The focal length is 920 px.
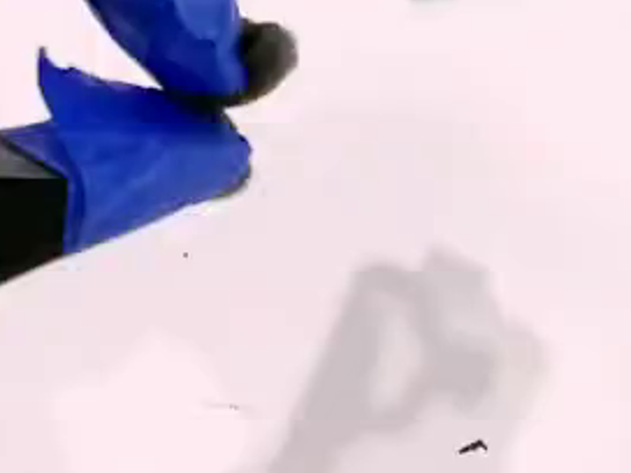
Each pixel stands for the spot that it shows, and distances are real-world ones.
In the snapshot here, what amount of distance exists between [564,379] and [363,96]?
2.40 inches

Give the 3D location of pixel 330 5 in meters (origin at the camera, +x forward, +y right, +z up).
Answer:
(0.171, 0.003, 0.043)

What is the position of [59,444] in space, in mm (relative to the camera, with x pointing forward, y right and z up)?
(202, -57, -46)

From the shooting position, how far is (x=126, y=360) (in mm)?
195

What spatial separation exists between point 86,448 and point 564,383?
104 millimetres

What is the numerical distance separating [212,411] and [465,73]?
0.271 ft

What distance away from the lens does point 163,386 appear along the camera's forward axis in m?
0.190

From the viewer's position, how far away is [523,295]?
0.510 ft

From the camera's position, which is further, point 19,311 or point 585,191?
point 19,311

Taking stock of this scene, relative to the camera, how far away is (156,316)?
0.628ft

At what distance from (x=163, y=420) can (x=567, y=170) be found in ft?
0.314

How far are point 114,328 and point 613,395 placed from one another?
4.04 inches

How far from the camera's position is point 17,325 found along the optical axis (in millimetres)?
210

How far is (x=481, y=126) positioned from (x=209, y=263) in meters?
0.062

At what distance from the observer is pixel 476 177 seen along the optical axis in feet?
0.522

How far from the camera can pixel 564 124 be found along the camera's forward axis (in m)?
0.152

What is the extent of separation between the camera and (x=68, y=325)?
20.3cm

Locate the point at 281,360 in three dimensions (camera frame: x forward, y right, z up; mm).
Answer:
(177, -7, -24)

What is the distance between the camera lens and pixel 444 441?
0.162 meters
